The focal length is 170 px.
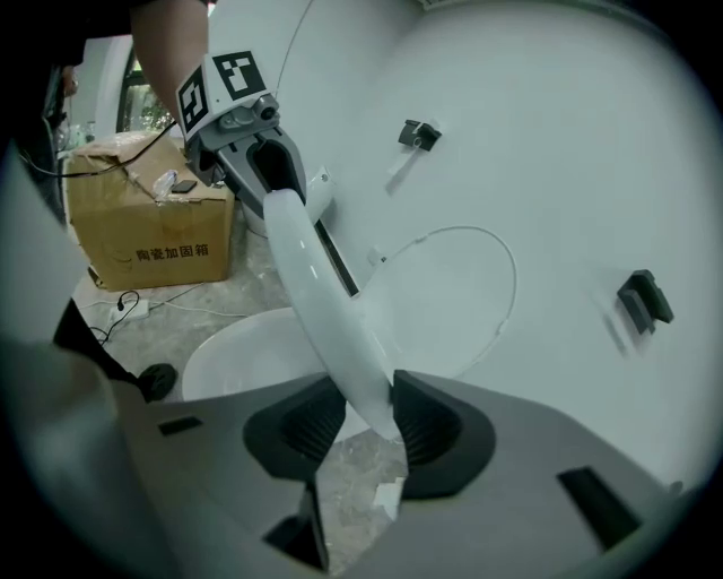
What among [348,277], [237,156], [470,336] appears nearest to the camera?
[237,156]

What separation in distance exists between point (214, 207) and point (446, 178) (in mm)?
1063

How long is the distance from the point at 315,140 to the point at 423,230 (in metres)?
1.426

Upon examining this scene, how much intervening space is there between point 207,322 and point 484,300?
109.0 cm

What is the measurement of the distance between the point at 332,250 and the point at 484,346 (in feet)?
4.586

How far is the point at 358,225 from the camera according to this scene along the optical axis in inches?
47.69

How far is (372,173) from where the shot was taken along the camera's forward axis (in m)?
1.076

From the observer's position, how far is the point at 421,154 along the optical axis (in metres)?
0.764

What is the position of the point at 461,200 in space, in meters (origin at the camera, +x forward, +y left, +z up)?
(0.639, -0.425, 0.381)

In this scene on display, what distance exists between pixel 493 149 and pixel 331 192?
1.050 metres

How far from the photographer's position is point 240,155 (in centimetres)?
13.0

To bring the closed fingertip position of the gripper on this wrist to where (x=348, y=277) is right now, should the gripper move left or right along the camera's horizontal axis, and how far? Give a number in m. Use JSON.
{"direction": "left", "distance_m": 0.117}

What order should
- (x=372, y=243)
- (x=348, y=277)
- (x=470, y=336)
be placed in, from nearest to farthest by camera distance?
(x=470, y=336), (x=372, y=243), (x=348, y=277)

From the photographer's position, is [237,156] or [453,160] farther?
[453,160]

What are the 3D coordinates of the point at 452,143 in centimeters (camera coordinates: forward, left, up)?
(62.4, -42.8, 70.4)

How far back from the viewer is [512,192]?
1.556 feet

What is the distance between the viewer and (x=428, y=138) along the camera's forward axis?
0.679 metres

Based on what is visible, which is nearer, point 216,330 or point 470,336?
point 470,336

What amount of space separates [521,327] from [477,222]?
0.439 meters

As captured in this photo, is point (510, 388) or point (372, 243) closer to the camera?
point (510, 388)

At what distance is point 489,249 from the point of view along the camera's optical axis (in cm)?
33.5

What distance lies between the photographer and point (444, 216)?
709 millimetres

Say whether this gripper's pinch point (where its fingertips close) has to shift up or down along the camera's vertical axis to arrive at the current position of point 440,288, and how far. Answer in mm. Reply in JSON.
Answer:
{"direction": "up", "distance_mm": 50}

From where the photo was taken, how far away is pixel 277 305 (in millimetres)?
935

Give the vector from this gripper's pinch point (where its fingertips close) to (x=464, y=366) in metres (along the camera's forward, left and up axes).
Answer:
(0.225, -0.234, -0.126)

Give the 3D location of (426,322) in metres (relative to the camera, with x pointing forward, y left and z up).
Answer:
(0.416, -0.159, -0.090)

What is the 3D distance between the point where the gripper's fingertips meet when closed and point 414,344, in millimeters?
360
